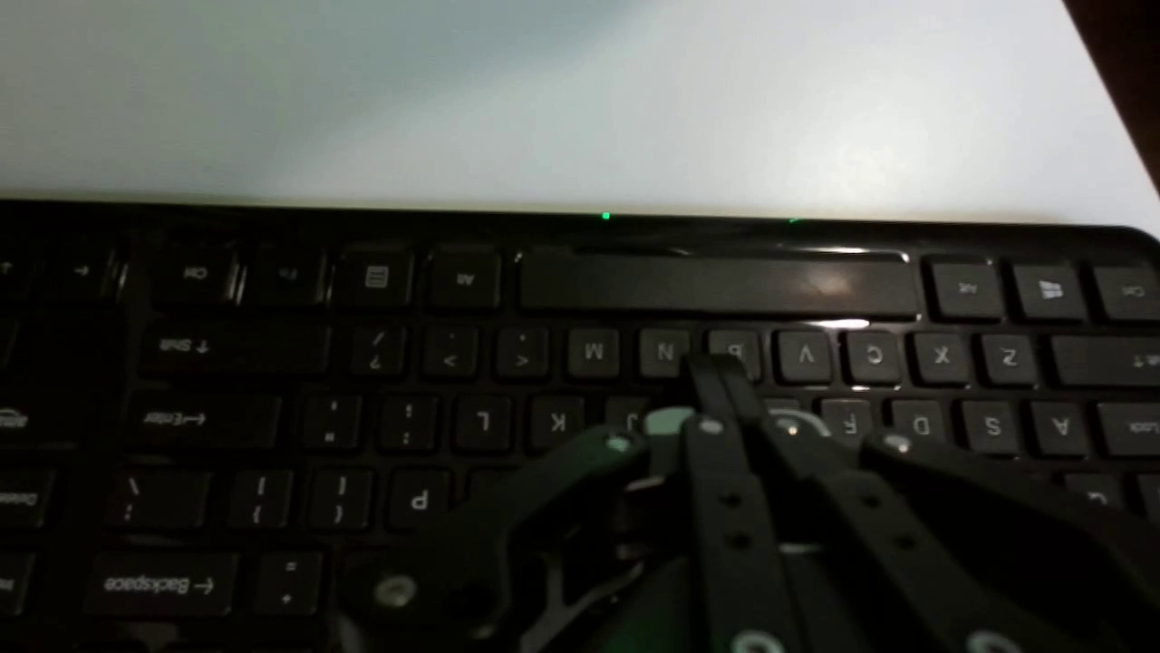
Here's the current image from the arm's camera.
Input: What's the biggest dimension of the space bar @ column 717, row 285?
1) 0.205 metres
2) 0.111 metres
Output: 2) 0.111 metres
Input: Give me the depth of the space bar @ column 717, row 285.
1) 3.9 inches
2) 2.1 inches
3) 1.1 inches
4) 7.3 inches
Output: 4) 7.3 inches
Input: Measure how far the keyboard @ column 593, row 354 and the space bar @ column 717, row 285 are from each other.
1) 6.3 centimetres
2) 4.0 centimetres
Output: 2) 4.0 centimetres
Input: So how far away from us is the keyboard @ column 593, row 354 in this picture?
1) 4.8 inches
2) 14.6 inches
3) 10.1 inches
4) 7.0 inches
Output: 4) 7.0 inches
